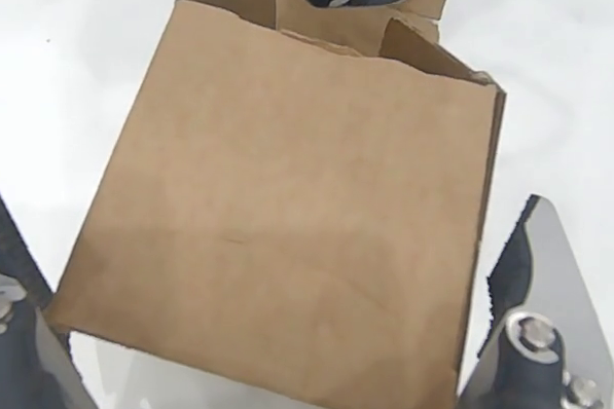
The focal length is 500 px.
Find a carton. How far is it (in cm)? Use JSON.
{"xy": [305, 138], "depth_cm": 10.3}
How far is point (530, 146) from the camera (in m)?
0.201
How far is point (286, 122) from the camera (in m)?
0.104
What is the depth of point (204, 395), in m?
0.163
